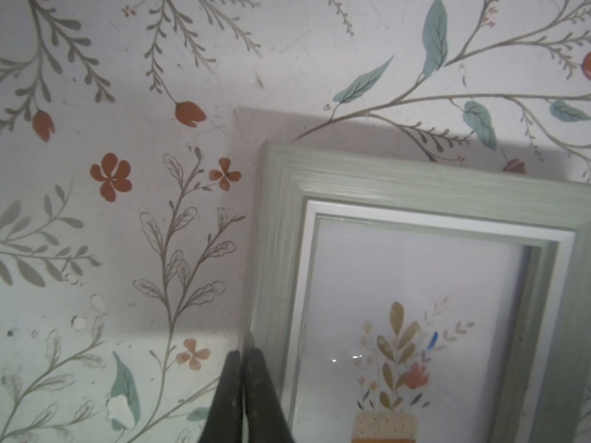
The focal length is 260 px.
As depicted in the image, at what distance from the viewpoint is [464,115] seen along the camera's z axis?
4.65 inches

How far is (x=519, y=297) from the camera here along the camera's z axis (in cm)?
12.5

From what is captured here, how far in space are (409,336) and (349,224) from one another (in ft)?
0.17

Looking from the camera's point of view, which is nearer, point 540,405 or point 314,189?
point 314,189

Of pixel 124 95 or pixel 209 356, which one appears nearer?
pixel 124 95

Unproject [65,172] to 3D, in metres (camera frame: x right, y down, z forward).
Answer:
(-0.087, -0.017, 0.087)

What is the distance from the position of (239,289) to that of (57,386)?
3.45 inches

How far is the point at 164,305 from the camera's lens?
0.339 ft

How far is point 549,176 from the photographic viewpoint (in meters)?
0.13

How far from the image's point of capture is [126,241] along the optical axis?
9.6cm

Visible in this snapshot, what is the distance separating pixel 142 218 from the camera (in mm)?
96

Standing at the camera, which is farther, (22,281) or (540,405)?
(540,405)

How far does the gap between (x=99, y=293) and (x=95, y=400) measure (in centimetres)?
4.6

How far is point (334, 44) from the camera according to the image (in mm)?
102

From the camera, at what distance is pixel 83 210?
9.1 centimetres

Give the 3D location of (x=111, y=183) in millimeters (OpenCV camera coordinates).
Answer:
(-71, -14, 91)

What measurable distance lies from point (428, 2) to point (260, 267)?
4.46 inches

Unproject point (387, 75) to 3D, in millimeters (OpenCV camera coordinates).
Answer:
(35, -53, 108)

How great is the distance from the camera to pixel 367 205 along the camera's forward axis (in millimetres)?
96

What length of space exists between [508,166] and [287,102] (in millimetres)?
97
